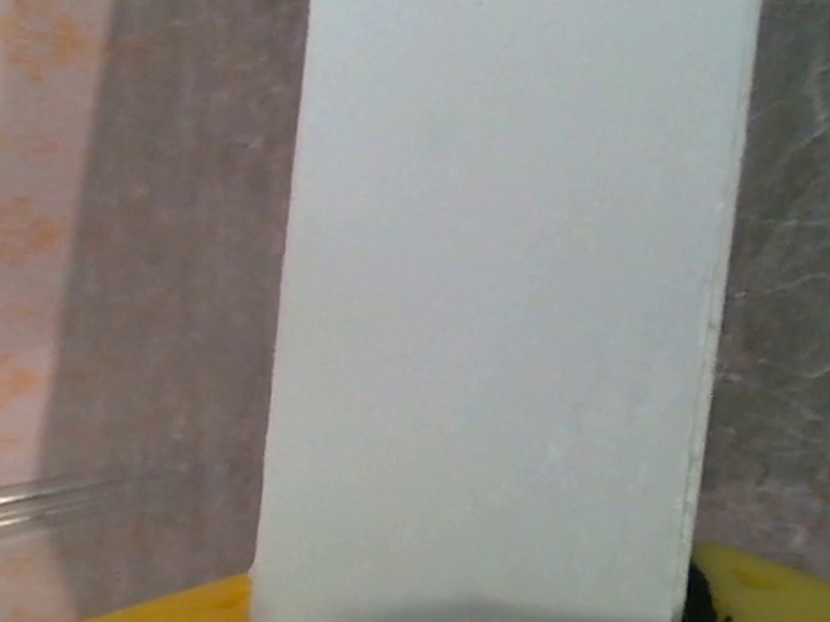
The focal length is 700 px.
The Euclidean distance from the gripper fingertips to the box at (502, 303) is 5 centimetres.
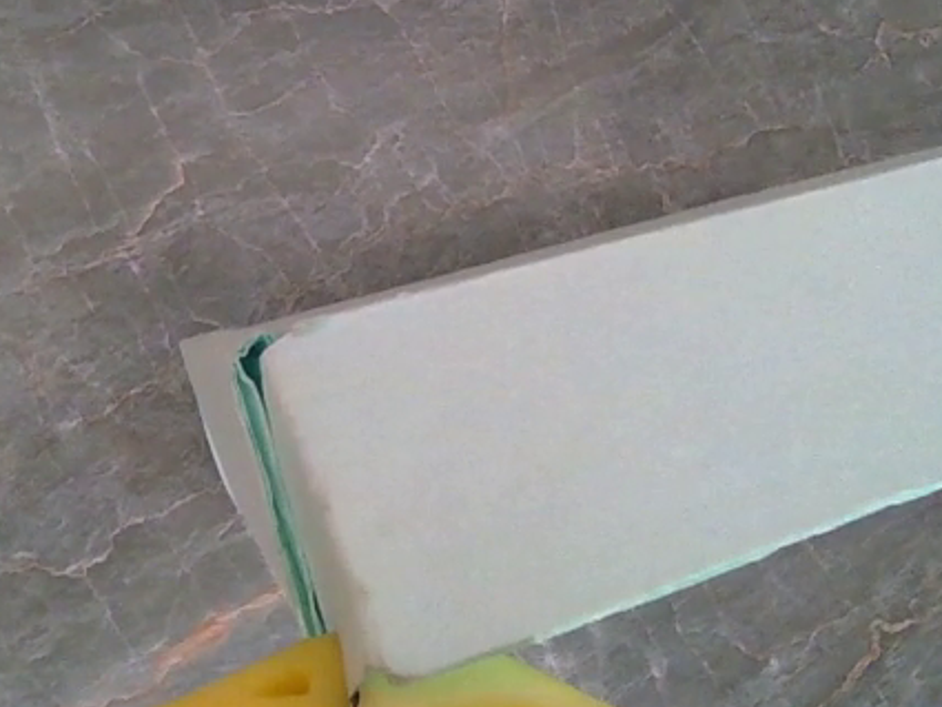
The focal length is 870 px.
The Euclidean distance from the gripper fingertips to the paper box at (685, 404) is 5 centimetres.
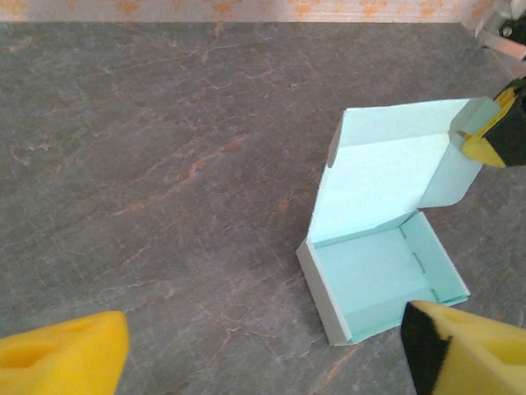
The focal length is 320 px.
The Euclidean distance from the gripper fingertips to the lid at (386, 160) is 23 centimetres.
